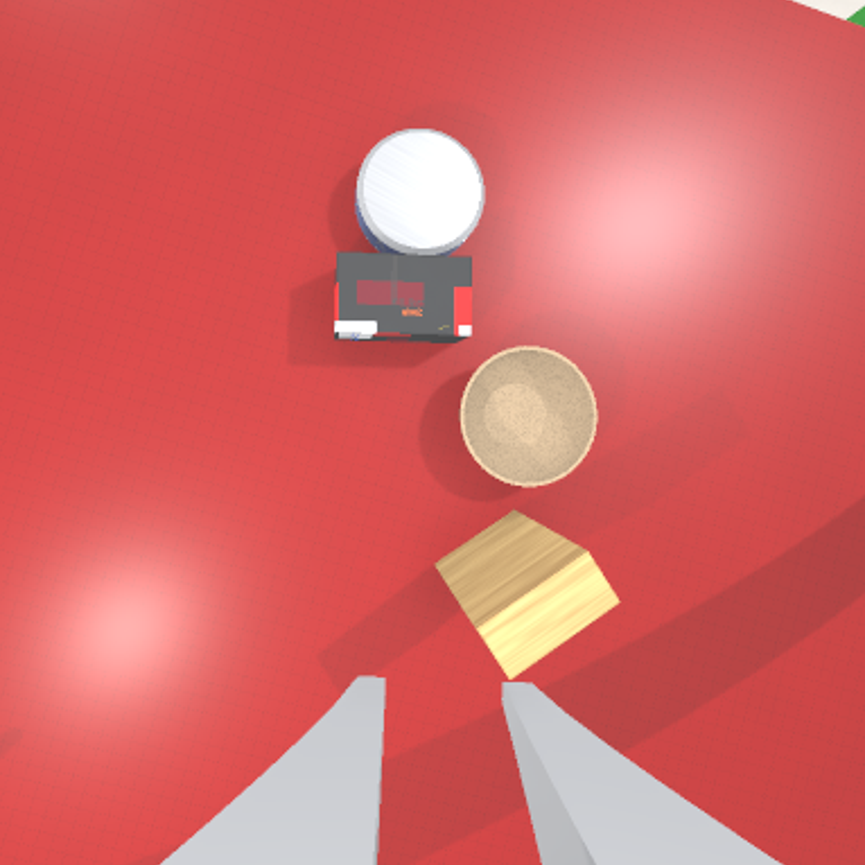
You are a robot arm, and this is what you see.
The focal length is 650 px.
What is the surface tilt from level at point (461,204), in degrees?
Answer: 0°
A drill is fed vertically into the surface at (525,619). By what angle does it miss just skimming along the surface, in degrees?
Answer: 90°
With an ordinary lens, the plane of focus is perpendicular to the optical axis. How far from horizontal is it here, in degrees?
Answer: 9°
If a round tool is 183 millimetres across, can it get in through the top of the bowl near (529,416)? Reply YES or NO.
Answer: NO
